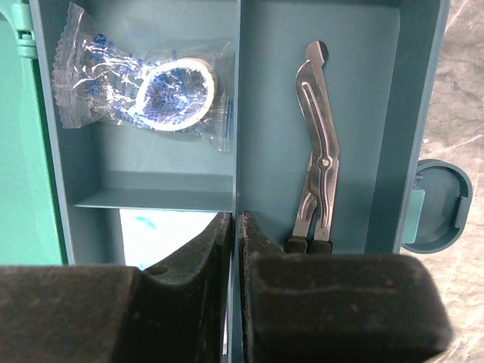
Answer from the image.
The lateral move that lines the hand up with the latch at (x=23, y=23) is 0.084 m to the left.
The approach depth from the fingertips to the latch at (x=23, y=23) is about 0.037 m.
